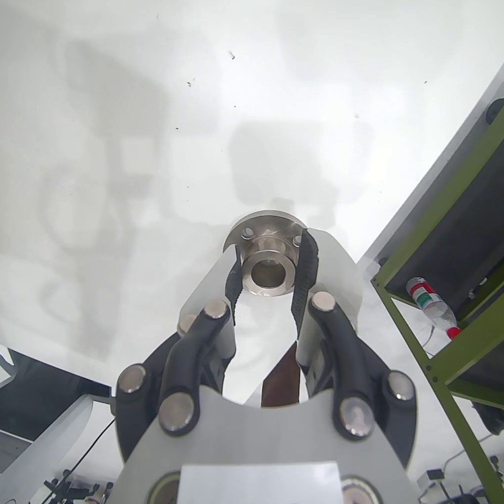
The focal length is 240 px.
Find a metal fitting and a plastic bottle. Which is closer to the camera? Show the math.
Metal fitting: pixel (267, 274), depth ≈ 12.4 cm
Plastic bottle: pixel (432, 304), depth ≈ 64.7 cm
Comparison: 12.4 < 64.7
Closer: metal fitting
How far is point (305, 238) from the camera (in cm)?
11.4
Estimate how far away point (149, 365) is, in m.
0.07
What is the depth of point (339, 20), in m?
0.09
